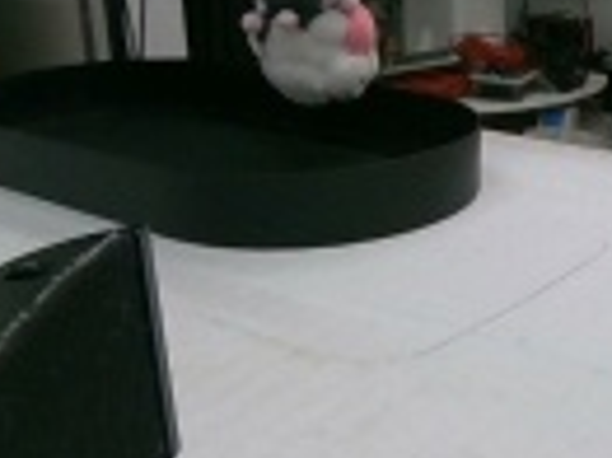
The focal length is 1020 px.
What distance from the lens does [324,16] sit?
48.3cm

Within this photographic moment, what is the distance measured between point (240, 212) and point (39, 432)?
317mm

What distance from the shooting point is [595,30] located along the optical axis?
11.149 feet

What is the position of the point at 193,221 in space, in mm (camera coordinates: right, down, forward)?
(-40, -3, 407)

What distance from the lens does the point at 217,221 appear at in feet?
1.32

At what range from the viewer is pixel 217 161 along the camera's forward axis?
528 millimetres

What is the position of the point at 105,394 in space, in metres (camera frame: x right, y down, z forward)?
(-0.016, 0.013, 0.088)

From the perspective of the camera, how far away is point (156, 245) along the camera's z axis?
16.28 inches

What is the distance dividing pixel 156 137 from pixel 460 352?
1.026ft

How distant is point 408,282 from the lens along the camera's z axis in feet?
1.17

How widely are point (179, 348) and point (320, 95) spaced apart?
0.21 meters

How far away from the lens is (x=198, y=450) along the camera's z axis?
0.26 metres

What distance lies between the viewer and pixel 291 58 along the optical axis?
19.44 inches

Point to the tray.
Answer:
[217, 170]

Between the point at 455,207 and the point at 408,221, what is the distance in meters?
0.03
